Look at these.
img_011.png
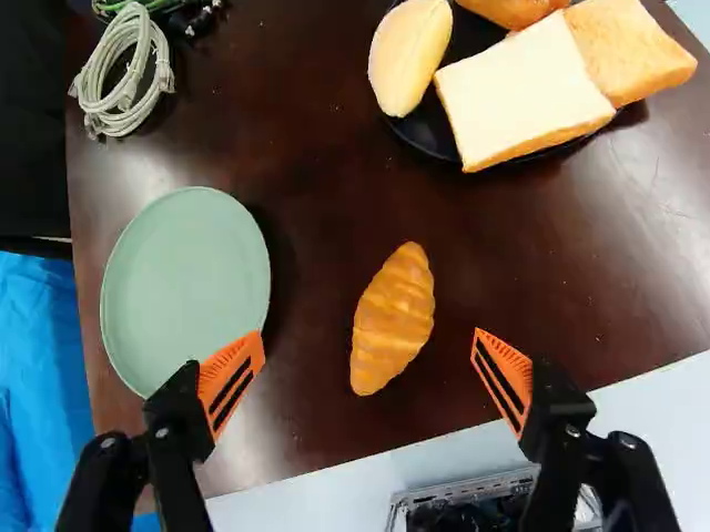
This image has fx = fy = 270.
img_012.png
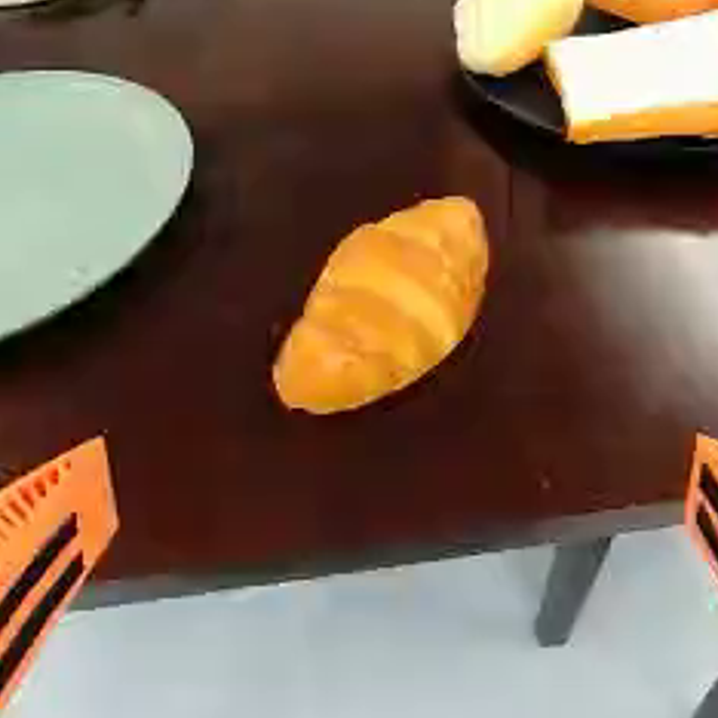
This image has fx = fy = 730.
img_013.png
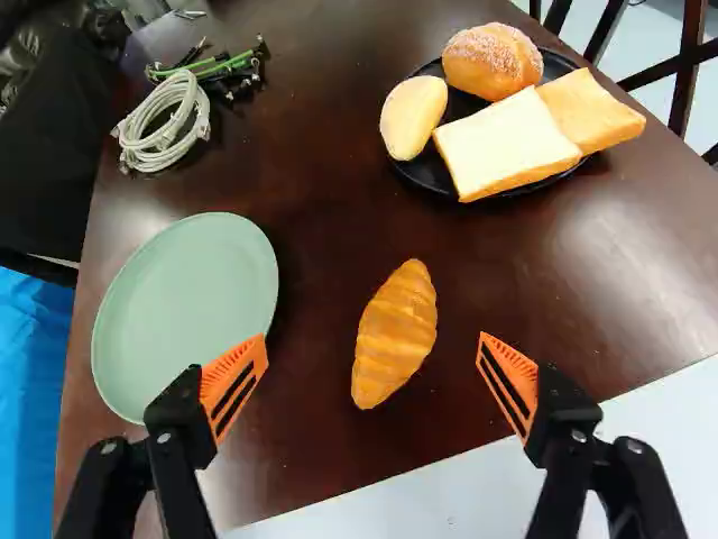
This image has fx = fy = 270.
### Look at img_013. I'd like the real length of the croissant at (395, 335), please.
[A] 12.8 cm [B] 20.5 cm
A

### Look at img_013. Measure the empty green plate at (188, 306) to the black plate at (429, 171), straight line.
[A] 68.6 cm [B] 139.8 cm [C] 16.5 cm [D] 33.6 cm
D

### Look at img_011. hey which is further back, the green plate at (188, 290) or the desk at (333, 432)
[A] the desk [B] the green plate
B

